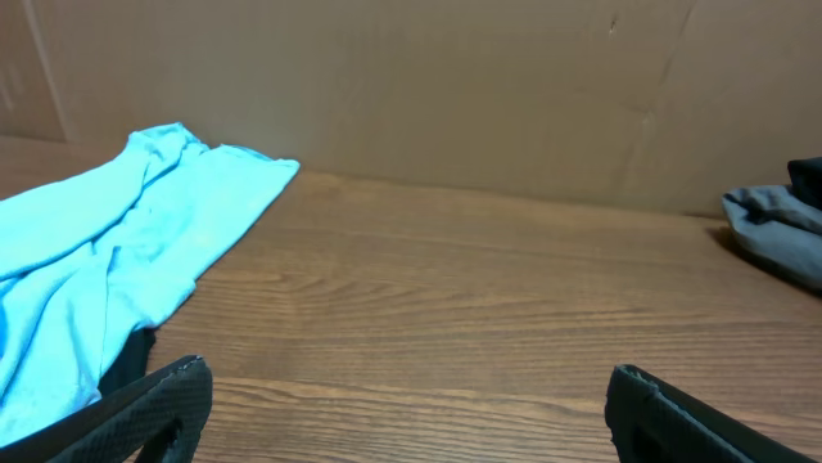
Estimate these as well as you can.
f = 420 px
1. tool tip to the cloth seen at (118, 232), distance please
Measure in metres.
0.398 metres.
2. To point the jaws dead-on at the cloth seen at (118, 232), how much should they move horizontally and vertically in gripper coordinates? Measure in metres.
0.273 metres to the left; 0.097 metres down.
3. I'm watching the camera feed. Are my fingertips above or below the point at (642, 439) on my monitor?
Above.
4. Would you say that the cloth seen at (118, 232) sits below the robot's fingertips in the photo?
No.
